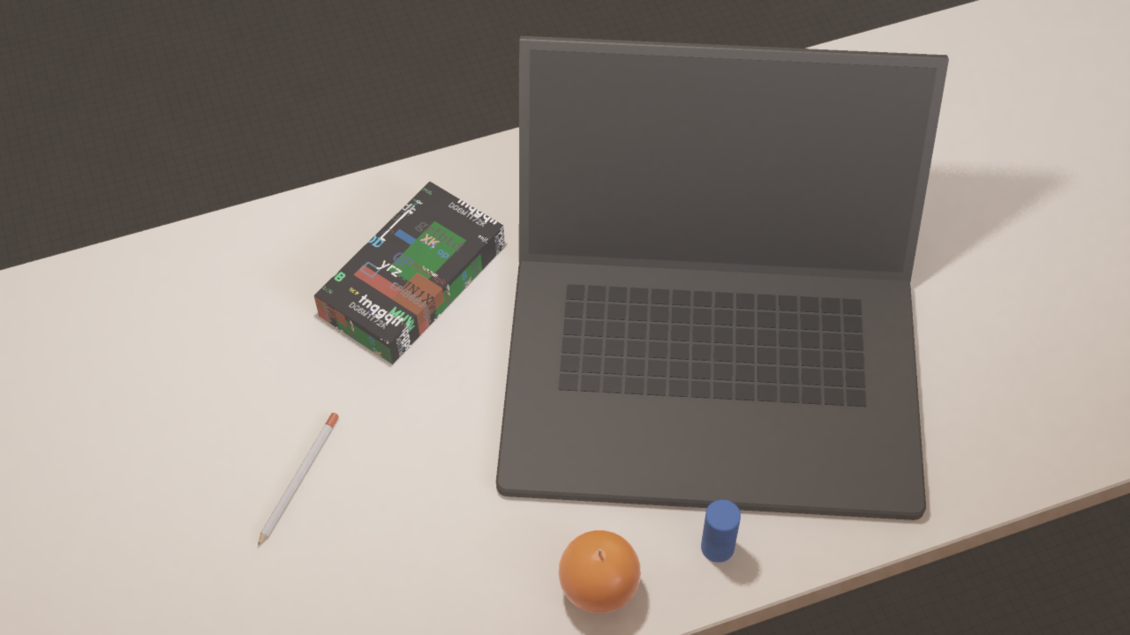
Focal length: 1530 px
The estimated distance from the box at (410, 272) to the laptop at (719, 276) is 0.28 m.
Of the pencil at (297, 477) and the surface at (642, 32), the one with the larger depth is the surface at (642, 32).
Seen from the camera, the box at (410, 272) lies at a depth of 1.36 m.
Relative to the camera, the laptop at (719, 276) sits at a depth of 1.38 m.
